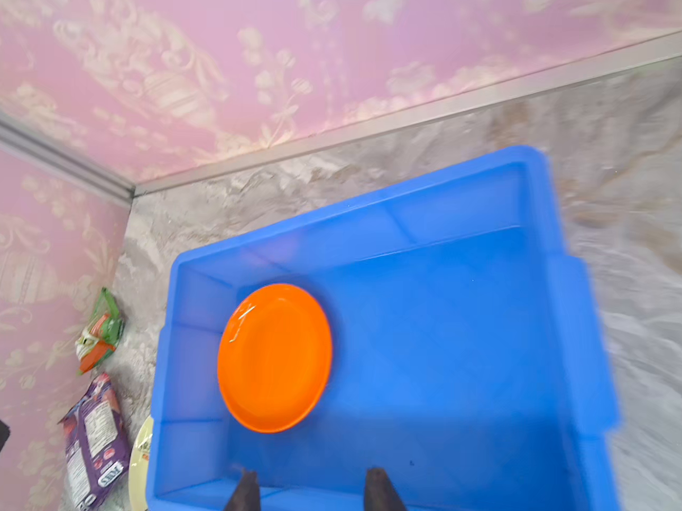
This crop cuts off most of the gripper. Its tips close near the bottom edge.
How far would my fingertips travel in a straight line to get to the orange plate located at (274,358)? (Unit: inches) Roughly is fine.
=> roughly 12 inches
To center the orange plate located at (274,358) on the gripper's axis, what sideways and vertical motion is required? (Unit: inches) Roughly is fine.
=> 1 inch left and 6 inches down
